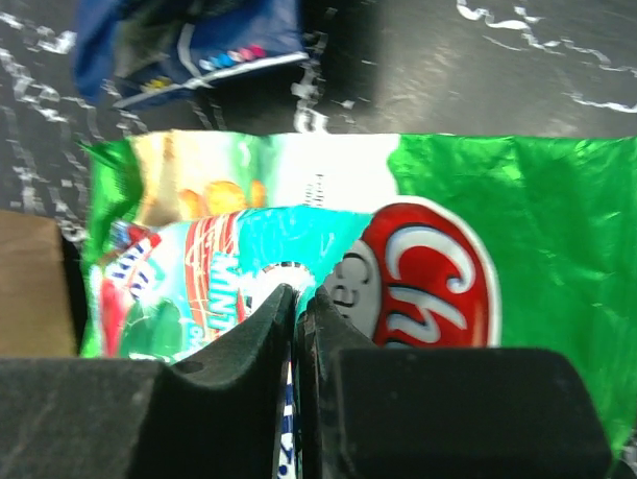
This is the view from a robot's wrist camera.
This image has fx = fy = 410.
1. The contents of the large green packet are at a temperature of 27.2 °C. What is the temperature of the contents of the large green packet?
27.2 °C
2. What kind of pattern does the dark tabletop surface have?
White marble-like veins
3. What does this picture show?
A dark gripper pinches a small teal, red and white packet above a larger green packet with a red oval logo, with a dark blue packet and a brown object nearby on a black surface with white veins.
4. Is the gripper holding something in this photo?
Yes, its dark fingers are pinching a packet.
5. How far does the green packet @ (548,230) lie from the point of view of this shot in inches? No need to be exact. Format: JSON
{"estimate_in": 6}
